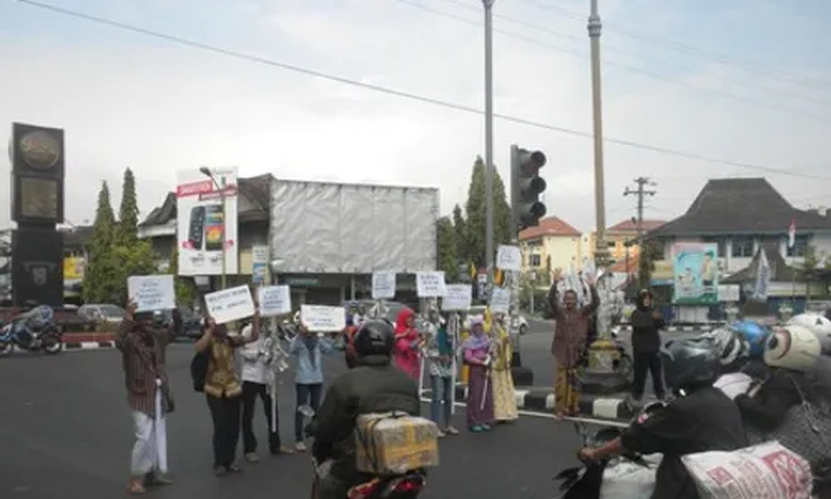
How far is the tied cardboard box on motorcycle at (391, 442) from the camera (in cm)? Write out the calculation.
Opposite edges: (354, 442), (438, 442)
Real span ≈ 40.1 cm
Apparent span = 438 - 354 = 84 px
Focal length ≈ 860 px
Distance from the camera = focal length * real span / apparent span = 860 * 40.1 / 84 = 410.5 cm
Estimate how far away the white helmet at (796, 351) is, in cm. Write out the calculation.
Opposite edges: (764, 348), (821, 348)
Real span ≈ 30.9 cm
Apparent span = 821 - 764 = 57 px
Distance from the camera = focal length * real span / apparent span = 860 * 30.9 / 57 = 466.2 cm
